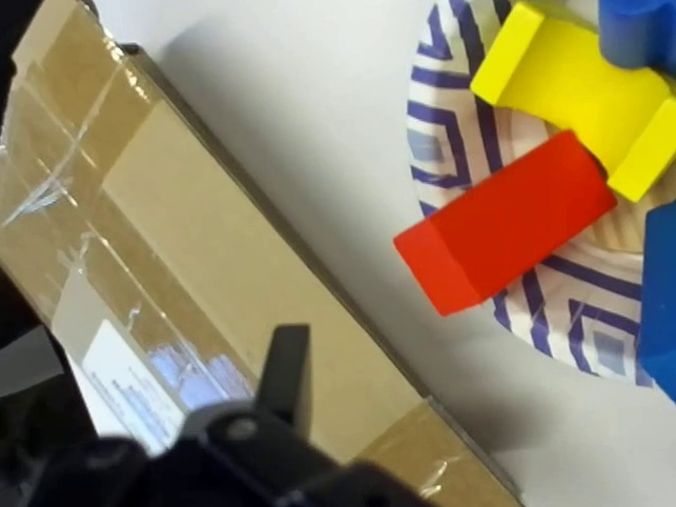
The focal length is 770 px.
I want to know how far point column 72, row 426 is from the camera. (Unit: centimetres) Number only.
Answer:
124.8
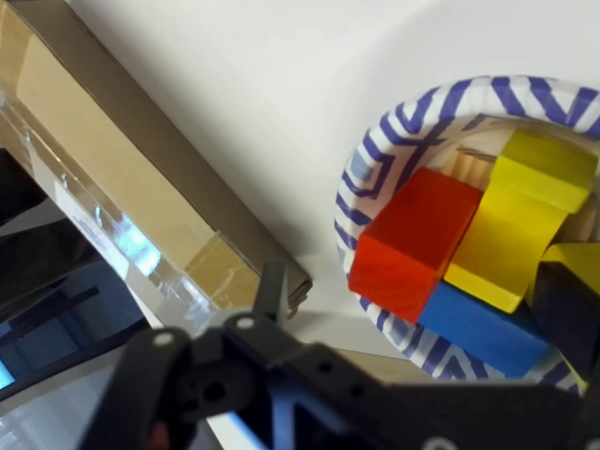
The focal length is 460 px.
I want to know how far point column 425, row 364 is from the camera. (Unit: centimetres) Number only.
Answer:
21.9
